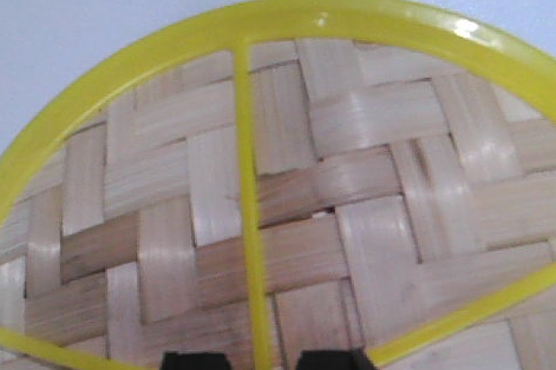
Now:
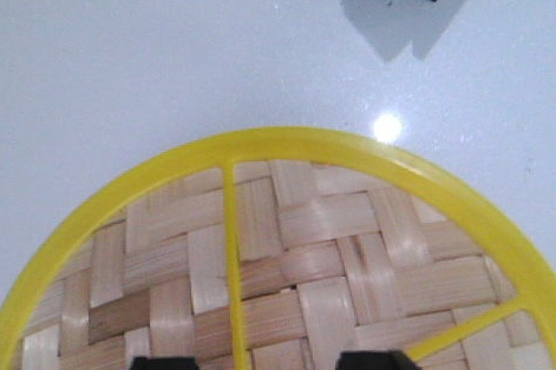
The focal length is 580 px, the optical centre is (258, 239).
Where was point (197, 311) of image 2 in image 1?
[201, 242]
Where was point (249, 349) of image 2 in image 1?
[270, 293]
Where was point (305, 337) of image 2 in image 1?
[346, 278]
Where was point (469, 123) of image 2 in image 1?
[534, 12]
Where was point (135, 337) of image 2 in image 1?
[119, 275]
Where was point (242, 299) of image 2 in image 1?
[260, 227]
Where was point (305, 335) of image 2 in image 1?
[346, 275]
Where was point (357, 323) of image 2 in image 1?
[419, 259]
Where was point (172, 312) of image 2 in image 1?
[168, 243]
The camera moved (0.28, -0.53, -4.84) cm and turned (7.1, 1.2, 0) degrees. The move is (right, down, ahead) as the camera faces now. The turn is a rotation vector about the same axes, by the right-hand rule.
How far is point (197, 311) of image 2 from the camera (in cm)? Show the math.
Same point in image 1: (201, 242)
Lens distortion: small
With the camera's turn undone = (201, 242) rotated by (-7.1, -1.2, 0) degrees = (188, 314)
Shift in x = 188 - 197 = -9 px, too small to triangulate
Depth ≈ 18.9 cm
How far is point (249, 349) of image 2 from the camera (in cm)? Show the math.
Same point in image 1: (270, 293)
Lens distortion: small
With the camera's turn undone = (270, 293) rotated by (-7.1, -1.2, 0) degrees = (258, 367)
Shift in y = 367 - 349 = 18 px
Pixels from centre = 367 - 239 = 128 px
Depth = (focal length · move down - pixels from centre · move ahead) / shift = (580 · (-0.53) - 128 · (-4.84)) / 18 = (-307.4 - (-619.52)) / 18 = 312.12 / 18 = 17.3 cm
